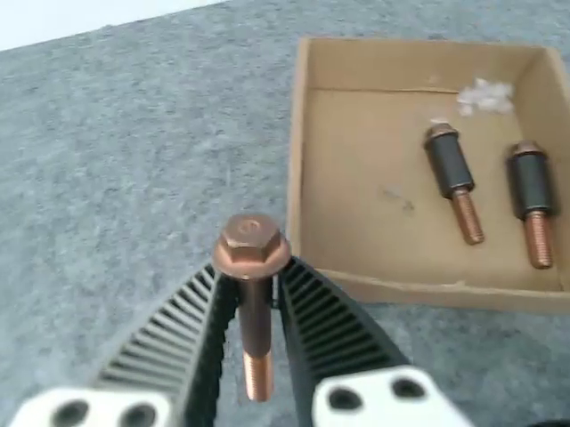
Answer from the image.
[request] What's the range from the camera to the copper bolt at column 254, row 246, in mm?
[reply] 104 mm from the camera.
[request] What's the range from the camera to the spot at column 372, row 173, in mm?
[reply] 245 mm from the camera.
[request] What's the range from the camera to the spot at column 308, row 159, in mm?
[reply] 250 mm from the camera.
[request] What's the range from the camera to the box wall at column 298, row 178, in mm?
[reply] 195 mm from the camera.
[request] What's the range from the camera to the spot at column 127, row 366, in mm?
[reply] 84 mm from the camera.
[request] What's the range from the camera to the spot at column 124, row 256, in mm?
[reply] 228 mm from the camera.
